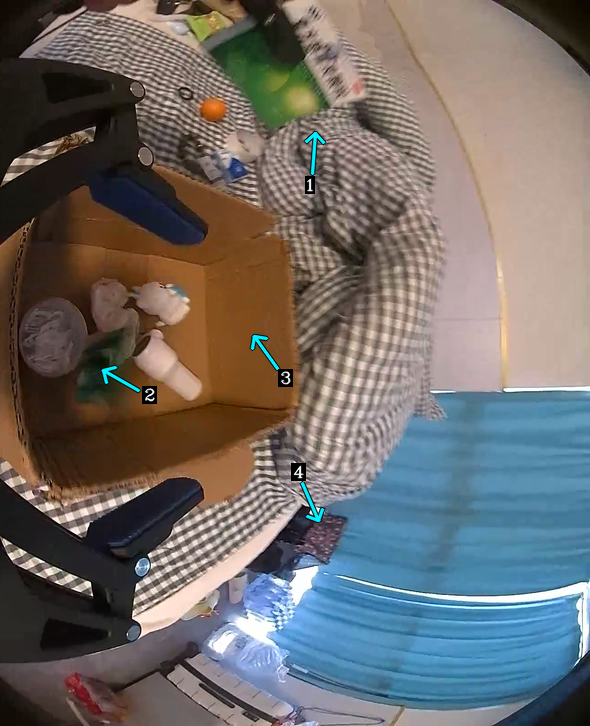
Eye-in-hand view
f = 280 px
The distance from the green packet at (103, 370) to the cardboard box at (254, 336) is 7.5 inches.
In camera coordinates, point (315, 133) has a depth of 18.7 inches.
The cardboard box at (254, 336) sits 14.1 inches from the camera.
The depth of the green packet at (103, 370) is 9.4 inches.
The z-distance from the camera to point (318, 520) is 66.5 inches.
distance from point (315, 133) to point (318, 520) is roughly 78.9 inches
